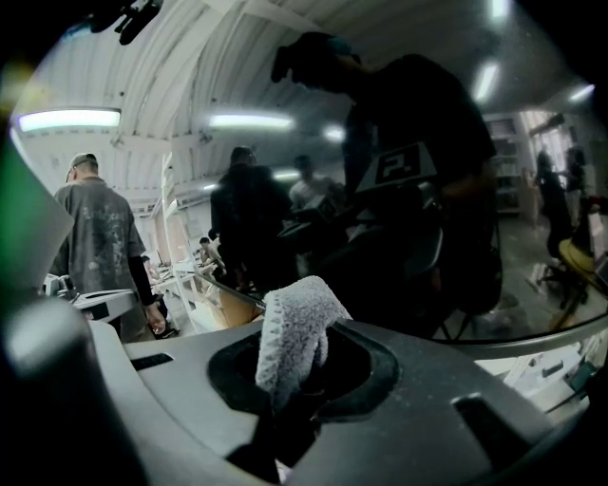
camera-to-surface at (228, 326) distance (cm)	72.0
